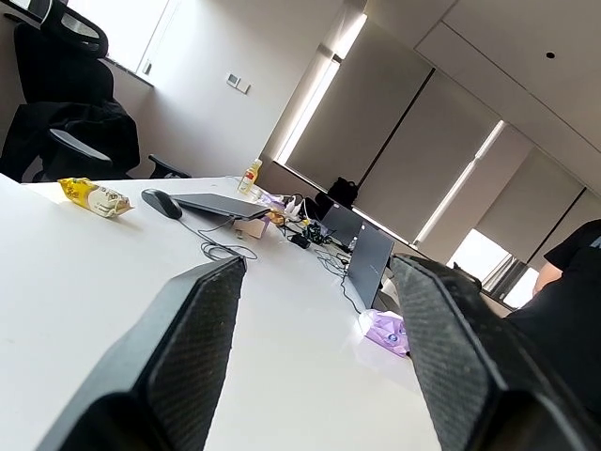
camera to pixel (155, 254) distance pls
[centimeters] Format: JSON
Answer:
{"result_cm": 49.1}
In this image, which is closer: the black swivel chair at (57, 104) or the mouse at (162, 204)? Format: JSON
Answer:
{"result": "mouse"}
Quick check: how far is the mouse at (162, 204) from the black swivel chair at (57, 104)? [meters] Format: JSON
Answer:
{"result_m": 0.894}
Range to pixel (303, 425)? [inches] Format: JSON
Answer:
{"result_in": 13.6}
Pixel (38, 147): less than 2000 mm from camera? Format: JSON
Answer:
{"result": true}
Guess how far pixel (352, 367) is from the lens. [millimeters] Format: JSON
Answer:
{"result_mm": 533}
